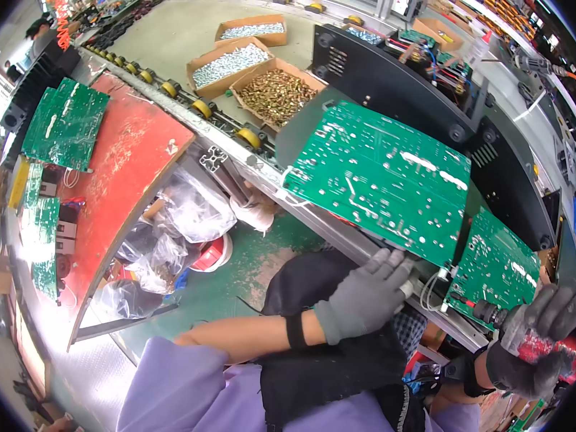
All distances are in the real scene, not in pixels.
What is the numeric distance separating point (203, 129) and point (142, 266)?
0.491m

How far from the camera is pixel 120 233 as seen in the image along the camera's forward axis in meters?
0.336

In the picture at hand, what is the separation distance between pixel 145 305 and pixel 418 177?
0.888 metres

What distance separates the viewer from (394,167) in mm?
248

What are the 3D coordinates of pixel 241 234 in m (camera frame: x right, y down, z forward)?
(-0.231, 0.091, 1.090)

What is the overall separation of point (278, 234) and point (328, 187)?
840 mm

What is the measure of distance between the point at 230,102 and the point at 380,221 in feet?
1.401

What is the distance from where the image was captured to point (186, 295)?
104.8 centimetres

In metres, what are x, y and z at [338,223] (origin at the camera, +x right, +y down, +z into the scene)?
(0.071, 0.011, 0.304)

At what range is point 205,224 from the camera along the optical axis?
1.885 ft

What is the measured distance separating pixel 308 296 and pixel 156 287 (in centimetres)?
49.6

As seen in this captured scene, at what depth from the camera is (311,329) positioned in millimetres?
258

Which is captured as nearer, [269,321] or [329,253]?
[269,321]

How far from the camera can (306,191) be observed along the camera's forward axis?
0.256 m

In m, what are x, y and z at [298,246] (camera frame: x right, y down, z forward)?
(0.053, 0.150, 1.061)

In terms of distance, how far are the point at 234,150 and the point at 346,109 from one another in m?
0.184

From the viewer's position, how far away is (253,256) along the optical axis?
1071mm

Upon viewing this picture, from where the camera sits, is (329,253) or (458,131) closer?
(458,131)

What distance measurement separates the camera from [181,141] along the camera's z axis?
0.359 m

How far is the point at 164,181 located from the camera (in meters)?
0.385
